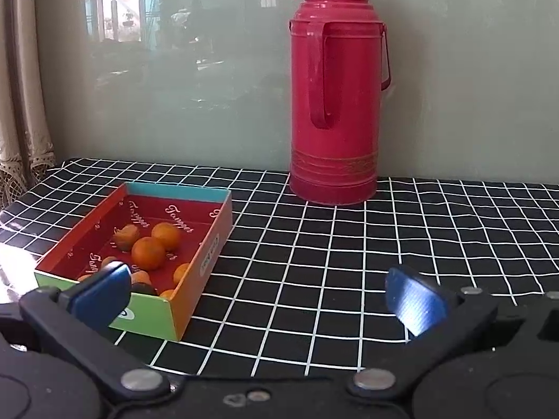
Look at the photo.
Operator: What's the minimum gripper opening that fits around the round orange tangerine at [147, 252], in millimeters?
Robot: 40
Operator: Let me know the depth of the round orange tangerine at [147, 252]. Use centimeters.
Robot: 44.3
